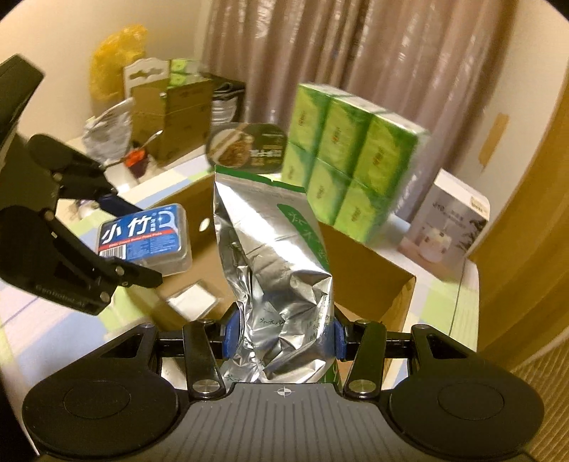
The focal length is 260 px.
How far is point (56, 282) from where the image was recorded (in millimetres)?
107

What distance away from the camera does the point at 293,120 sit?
1.616ft

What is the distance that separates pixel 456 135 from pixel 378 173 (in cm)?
102.8

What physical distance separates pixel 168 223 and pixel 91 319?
24.4cm

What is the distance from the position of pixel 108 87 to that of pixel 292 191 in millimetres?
1560

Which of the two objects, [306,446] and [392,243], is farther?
[392,243]

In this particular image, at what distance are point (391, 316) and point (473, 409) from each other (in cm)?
28.1

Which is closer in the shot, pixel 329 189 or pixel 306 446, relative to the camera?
pixel 306 446

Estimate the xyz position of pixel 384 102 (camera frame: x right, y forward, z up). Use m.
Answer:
(0.522, 1.164, 0.747)

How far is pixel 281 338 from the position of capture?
4.22 inches

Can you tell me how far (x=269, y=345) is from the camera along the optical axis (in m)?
0.107

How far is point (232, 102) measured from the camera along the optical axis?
138.4 centimetres

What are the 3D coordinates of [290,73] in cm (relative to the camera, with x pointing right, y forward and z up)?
(4.1, 128.8, 98.2)

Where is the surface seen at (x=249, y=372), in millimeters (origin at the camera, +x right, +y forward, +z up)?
(-14, 103, -52)

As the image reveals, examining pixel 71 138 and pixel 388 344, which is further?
pixel 71 138

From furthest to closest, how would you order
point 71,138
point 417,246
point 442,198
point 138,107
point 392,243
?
point 71,138, point 138,107, point 392,243, point 417,246, point 442,198

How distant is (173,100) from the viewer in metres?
0.991

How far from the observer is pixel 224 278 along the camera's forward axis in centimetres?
40.8

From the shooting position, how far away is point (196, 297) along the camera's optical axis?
34.0cm

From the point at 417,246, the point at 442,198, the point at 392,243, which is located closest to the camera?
the point at 442,198

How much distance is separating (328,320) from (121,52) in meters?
1.626

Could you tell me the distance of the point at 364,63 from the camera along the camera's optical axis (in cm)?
108.3

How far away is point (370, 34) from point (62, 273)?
1.486 m
